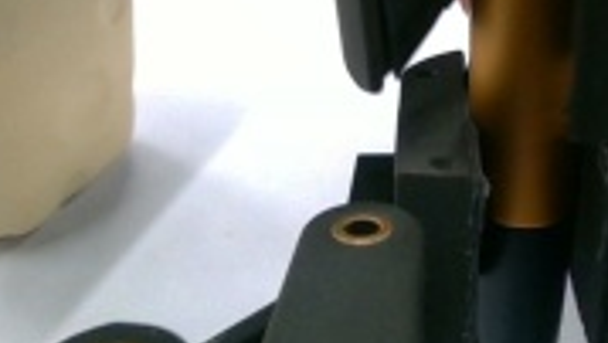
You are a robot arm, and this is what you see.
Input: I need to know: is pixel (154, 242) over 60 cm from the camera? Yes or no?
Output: No.
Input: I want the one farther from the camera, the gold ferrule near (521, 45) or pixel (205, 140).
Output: Pixel (205, 140).
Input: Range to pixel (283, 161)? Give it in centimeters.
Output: ~33.0 cm.
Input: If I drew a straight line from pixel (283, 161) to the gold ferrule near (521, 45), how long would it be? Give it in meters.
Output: ~0.254 m.
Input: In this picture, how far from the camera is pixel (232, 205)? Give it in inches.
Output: ~12.1 in.
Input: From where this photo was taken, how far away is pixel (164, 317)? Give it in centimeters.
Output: ~26.6 cm.
